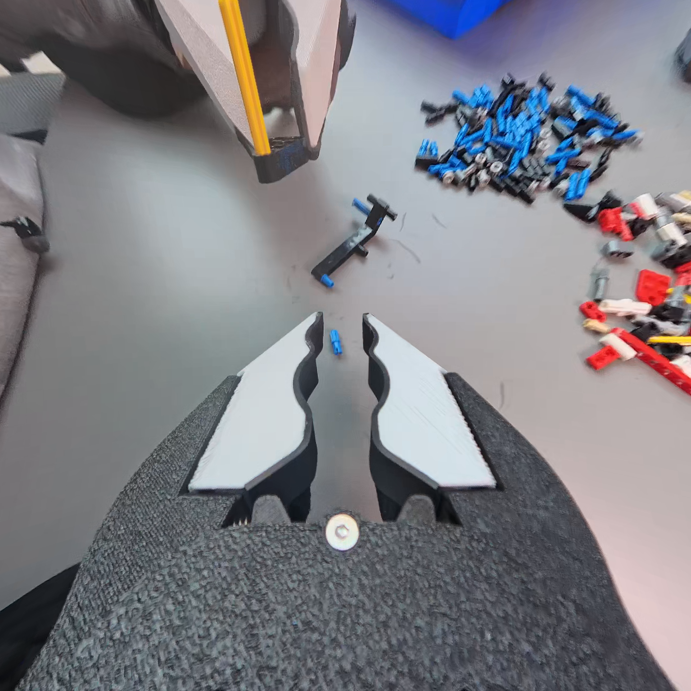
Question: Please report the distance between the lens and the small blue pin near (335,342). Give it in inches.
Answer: 6.9 inches

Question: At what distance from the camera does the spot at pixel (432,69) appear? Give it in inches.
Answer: 9.8 inches

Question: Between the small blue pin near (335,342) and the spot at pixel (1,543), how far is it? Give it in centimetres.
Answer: 20.2 centimetres

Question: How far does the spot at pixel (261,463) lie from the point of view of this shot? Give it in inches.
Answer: 2.7 inches

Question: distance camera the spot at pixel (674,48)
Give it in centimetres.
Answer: 25.2 centimetres

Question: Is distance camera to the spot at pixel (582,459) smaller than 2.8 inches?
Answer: No

